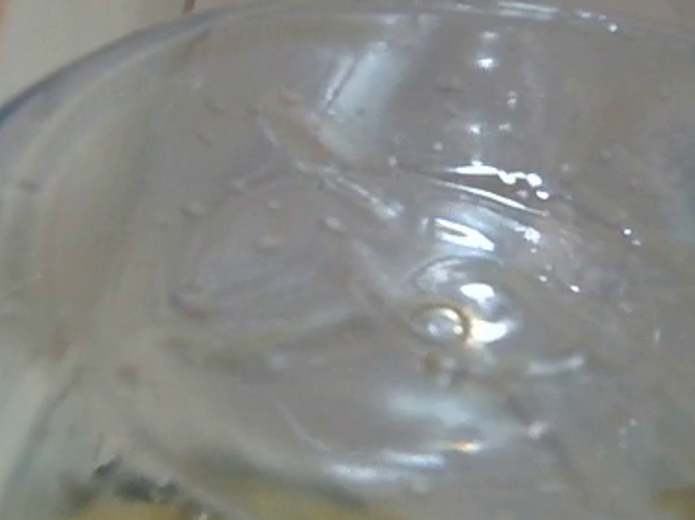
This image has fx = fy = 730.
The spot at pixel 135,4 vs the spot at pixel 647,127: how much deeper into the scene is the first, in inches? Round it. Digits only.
17
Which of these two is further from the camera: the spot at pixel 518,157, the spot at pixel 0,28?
spot at pixel 0,28
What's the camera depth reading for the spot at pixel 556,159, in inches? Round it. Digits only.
7
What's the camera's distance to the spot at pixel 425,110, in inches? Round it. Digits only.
7
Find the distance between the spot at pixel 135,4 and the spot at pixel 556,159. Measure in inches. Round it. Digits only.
21
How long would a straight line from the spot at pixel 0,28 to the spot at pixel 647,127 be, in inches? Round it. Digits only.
21
